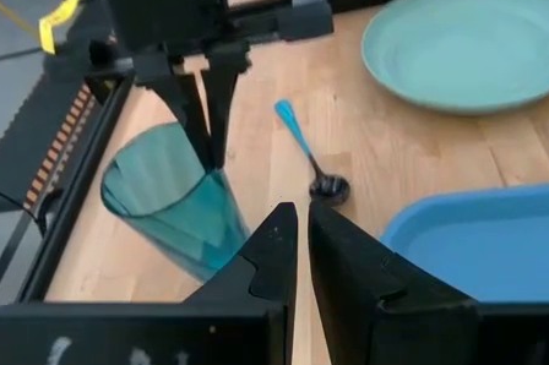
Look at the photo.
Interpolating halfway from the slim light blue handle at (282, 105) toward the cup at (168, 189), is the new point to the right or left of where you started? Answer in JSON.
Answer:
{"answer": "left"}
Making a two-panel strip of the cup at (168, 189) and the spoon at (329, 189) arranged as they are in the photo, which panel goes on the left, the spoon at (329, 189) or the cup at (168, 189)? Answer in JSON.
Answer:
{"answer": "the cup"}
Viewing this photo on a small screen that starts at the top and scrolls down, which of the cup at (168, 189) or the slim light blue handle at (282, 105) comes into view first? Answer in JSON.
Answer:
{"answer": "the slim light blue handle"}
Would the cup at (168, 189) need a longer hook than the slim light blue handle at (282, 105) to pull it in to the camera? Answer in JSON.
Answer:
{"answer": "no"}
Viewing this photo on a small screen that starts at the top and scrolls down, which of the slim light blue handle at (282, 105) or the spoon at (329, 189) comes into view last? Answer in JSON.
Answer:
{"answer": "the spoon"}
